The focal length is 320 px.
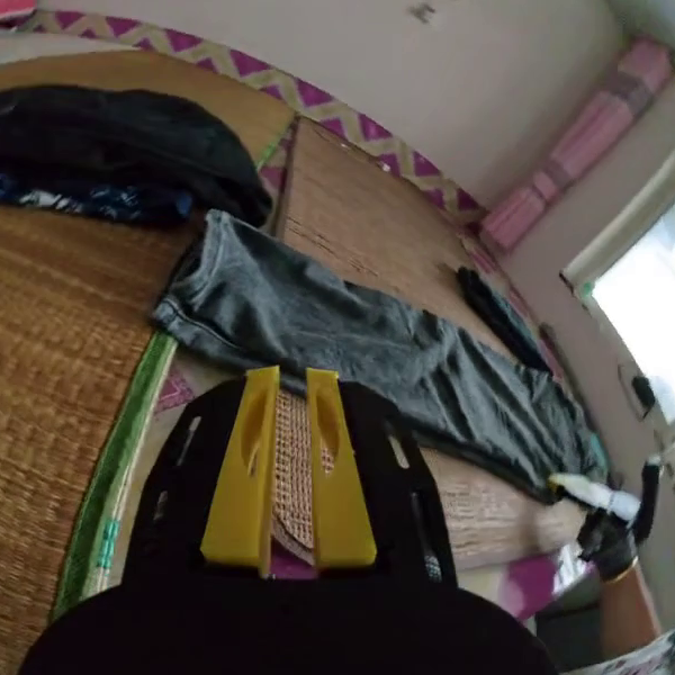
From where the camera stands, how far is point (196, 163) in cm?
38.2

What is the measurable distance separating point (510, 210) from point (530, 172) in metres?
0.493

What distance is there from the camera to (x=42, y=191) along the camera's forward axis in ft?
0.854

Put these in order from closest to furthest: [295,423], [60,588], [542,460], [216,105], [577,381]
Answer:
[60,588], [295,423], [542,460], [216,105], [577,381]

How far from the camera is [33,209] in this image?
0.260 meters

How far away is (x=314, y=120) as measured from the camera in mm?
1804

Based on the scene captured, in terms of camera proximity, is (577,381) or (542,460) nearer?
(542,460)

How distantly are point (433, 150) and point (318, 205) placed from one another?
5.891 feet

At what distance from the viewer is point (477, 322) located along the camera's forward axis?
0.911 m

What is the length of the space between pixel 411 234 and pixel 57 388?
3.622 feet

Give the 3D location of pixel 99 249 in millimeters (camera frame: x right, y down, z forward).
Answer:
(-268, -108, 293)

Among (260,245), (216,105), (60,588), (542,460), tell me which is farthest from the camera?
(216,105)

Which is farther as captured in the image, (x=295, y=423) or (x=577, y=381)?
(x=577, y=381)

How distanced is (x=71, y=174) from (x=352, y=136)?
6.679 ft

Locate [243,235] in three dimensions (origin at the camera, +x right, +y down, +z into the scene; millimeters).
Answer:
(-130, -146, 426)

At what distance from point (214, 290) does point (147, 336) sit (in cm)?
8.9

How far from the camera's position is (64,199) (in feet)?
0.918

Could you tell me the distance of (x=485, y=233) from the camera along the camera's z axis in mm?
2353

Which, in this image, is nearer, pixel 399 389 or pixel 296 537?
pixel 296 537

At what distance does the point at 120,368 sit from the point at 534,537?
2.372ft

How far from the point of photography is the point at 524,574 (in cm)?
40.8

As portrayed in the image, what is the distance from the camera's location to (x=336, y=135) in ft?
5.953

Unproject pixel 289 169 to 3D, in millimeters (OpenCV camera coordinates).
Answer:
(-124, -477, 829)
